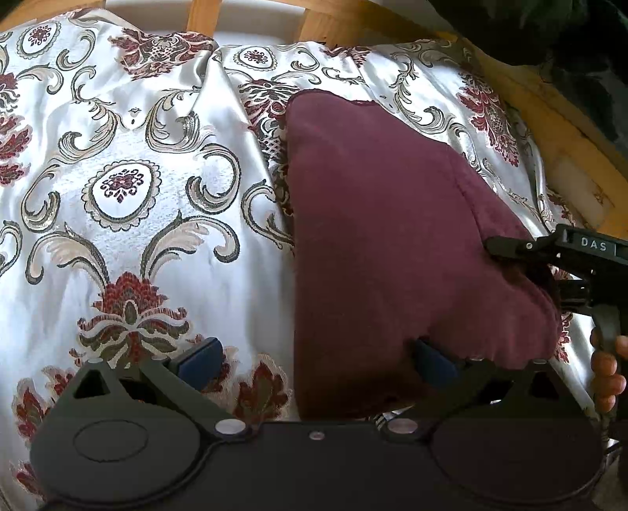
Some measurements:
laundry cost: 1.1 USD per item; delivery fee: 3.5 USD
Seen from the camera, which is farther off, point 337,277 or point 295,431?
point 337,277
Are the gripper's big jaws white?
No, they're black.
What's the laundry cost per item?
1.1 USD
Is it point 473,133 or the small maroon garment at 376,220 that's closer to the camera?
small maroon garment at 376,220
Judging from the image, how far is point 473,133 from point 447,332? Report lengths in m. Leave out the unit.
0.315
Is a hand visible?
Yes, at the right edge.
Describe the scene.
A folded maroon garment lies on a shiny white fabric with an ornate floral and scroll pattern. Black gripper jaws reach in from the bottom, and part of a person's hand holds a black device at the right. Wooden framing runs along the top and right.
